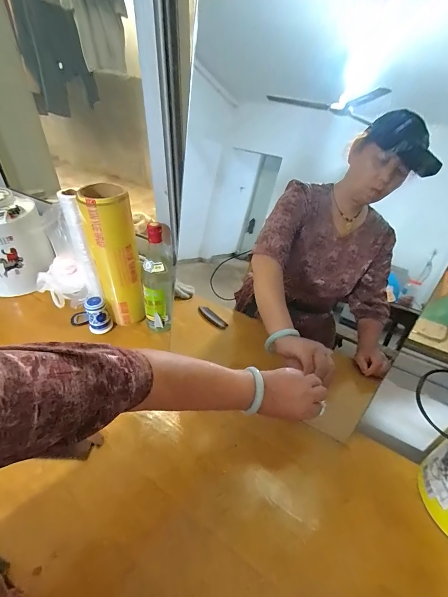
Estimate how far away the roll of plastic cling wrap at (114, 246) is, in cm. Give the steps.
Opposite edges: (98, 183), (129, 325)
True size ≈ 31.3 cm
Size in pixels = √((129 − 98)² + (325 − 183)²) = 145 px
Focal length ≈ 300 px
Distance from the camera = focal length × true size / size in pixels = 300 × 31.3 / 145 = 64.8 cm
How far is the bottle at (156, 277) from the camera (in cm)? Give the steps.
Opposite edges: (157, 222), (157, 331)
True size ≈ 23.7 cm
Size in pixels = 331 − 222 = 109 px
Distance from the camera = focal length × true size / size in pixels = 300 × 23.7 / 109 = 65.2 cm
